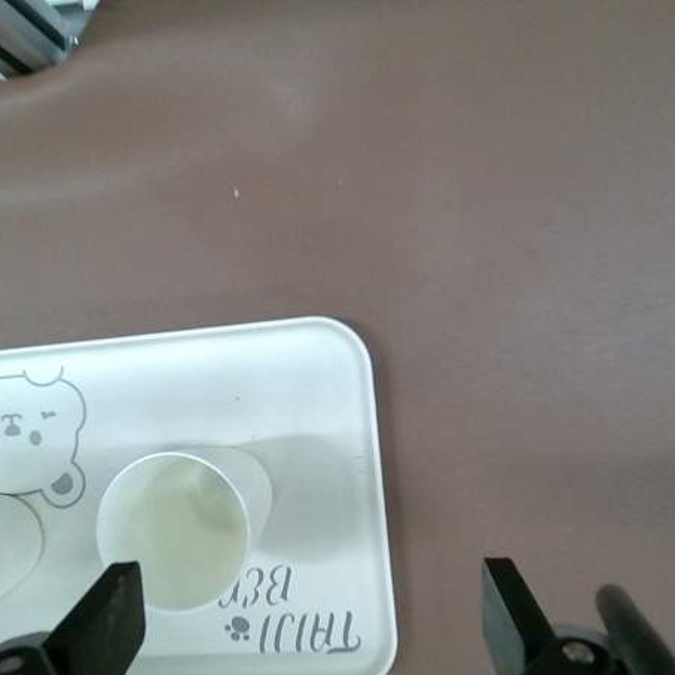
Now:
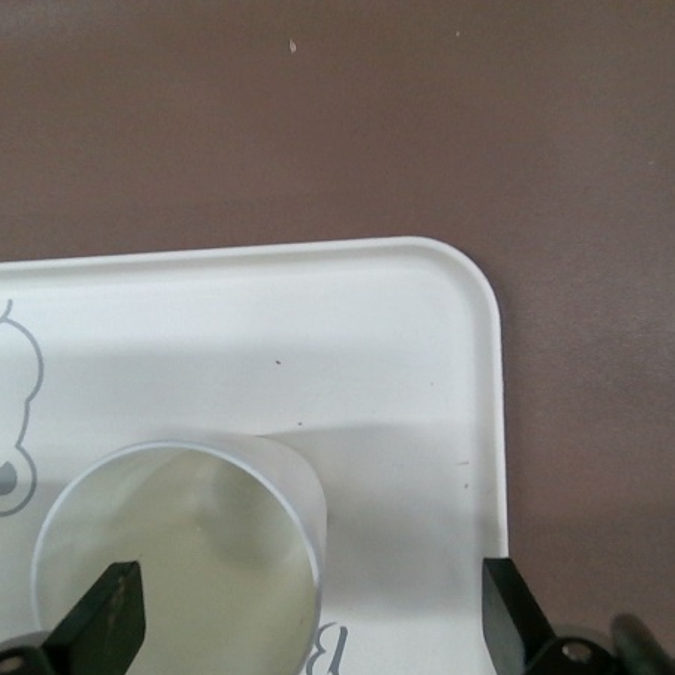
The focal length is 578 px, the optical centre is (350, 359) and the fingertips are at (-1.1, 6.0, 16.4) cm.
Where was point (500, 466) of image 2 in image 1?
[377, 459]
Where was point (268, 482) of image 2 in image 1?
[228, 479]
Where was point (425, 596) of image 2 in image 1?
[339, 544]
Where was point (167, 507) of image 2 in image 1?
[170, 494]
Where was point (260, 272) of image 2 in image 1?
[223, 342]
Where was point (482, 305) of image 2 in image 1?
[361, 359]
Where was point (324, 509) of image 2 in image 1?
[270, 491]
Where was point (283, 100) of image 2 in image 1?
[232, 228]
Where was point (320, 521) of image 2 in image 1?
[266, 500]
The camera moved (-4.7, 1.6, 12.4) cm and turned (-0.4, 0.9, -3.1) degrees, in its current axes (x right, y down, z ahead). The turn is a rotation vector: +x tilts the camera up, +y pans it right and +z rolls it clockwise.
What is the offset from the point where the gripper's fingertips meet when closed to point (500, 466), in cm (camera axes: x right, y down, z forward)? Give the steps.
Same point in image 1: (377, 459)
Lens distortion: small
Without the rotation = (377, 459) rotated by (0.4, -0.9, 3.1) degrees = (363, 456)
Disparity in x = 363 - 500 = -137 px
Pixels from centre = 363 - 350 = 13 px
Depth = (focal length · move right - pixels from centre · move ahead) / disparity = (578 · (-4.7) - 13 · 12.4) / (-137) = (-2716.6 - 161.2) / (-137) = -2877.8 / (-137) = 21.0 cm
Right of the camera = (x - centre x) · depth / focal length = (500 - 350) · 21.0 / 578 = 5.4 cm
Down from the camera = (y - centre y) · depth / focal length = (466 - 359) · 21.0 / 578 = 3.9 cm
Offset = (right, down, depth) - fingertips = (5.4, 3.9, 21.0) - (-1.1, 6.0, 16.4) = (6.5, -2.1, 4.6) cm
Between the fingers? no
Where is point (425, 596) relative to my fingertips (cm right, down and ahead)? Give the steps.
Same point in image 1: (339, 544)
Lens distortion: small
Without the rotation = (339, 544) rotated by (0.4, -0.9, 3.1) degrees = (320, 539)
Disparity in x = 320 - 425 = -105 px
Pixels from centre = 320 - 350 = -30 px
Depth = (focal length · move right - pixels from centre · move ahead) / disparity = (578 · (-4.7) - (-30) · 12.4) / (-105) = (-2716.6 - (-372)) / (-105) = -2344.6 / (-105) = 22.3 cm
Right of the camera = (x - centre x) · depth / focal length = (425 - 350) · 22.3 / 578 = 2.9 cm
Down from the camera = (y - centre y) · depth / focal length = (596 - 359) · 22.3 / 578 = 9.1 cm
Offset = (right, down, depth) - fingertips = (2.9, 9.1, 22.3) - (-1.1, 6.0, 16.4) = (4.0, 3.1, 5.9) cm
Between the fingers? no
